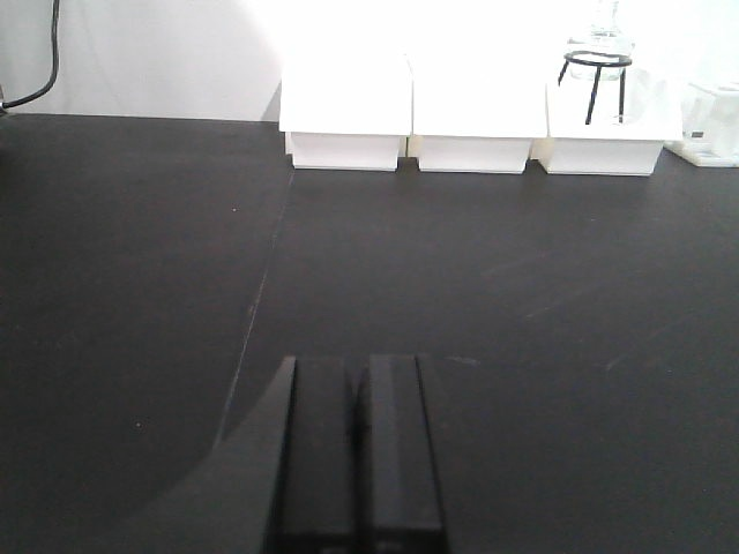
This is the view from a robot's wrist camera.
Pixel (372, 387) sits 99 mm from the camera.
The range from the camera to pixel (732, 394) is 364 mm.
In this image, pixel (582, 332) is behind pixel (555, 514) by roughly 135 mm.
Between pixel (315, 381) and pixel (680, 480), the lens is nearest to pixel (315, 381).
The depth of pixel (618, 87) is 737 mm.
